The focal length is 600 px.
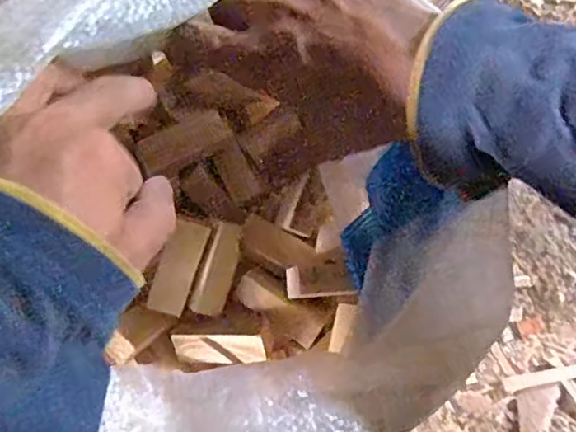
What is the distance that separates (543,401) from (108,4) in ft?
1.45

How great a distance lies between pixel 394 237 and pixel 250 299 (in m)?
0.09

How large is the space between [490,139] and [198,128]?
0.18m

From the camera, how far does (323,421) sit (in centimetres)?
25.7

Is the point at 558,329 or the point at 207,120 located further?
the point at 558,329

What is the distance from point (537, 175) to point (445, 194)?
54mm

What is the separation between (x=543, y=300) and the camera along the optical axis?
505 millimetres

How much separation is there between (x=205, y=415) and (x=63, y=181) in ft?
0.38

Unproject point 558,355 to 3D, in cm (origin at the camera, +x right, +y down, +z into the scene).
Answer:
(22.3, 11.6, 49.9)

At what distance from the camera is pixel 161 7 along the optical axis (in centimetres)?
27.8

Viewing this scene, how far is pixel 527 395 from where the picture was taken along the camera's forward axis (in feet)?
1.63

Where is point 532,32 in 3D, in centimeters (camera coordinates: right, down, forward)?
(10.1, -7.5, 24.8)

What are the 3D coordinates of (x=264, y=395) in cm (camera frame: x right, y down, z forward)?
(-1.0, 7.7, 26.0)

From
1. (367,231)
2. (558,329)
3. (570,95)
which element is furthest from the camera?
(558,329)

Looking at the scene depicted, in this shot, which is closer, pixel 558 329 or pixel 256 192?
pixel 256 192

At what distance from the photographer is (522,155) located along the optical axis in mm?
241

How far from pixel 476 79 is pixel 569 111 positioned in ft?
0.12

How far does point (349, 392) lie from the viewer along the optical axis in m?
0.26

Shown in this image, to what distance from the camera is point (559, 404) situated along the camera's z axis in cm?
49.4

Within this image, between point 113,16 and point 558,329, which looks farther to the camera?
point 558,329

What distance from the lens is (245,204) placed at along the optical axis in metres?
0.36

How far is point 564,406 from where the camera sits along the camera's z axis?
1.619ft

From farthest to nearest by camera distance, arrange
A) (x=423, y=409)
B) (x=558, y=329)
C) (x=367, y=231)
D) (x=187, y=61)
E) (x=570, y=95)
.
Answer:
(x=558, y=329)
(x=187, y=61)
(x=367, y=231)
(x=423, y=409)
(x=570, y=95)
